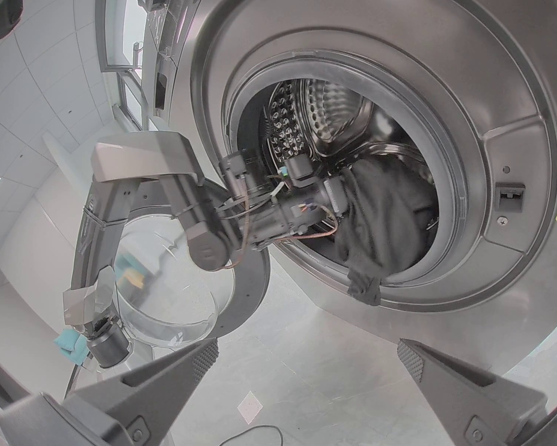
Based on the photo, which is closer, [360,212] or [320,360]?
[360,212]

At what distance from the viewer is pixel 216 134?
0.947ft

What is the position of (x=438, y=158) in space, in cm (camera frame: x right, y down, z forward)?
(10.6, -4.7, 10.2)

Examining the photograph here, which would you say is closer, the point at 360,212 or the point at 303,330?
the point at 360,212

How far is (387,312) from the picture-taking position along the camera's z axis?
29.9cm

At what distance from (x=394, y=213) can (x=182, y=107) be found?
349 millimetres

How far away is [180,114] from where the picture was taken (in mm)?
302

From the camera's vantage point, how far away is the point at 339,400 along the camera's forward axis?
35.8 cm

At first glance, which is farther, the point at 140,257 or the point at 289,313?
the point at 289,313

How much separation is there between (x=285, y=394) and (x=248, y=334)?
33.4 centimetres

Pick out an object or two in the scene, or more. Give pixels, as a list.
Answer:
- glass-windowed door (168, 296)

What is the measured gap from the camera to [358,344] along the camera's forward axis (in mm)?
457

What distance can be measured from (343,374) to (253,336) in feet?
1.383

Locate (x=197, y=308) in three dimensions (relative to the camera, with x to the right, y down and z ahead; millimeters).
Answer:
(-205, 208, 438)

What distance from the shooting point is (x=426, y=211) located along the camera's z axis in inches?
7.42

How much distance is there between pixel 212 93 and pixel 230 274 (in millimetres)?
339

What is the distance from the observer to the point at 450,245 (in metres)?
0.133

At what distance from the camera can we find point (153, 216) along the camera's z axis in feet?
1.127
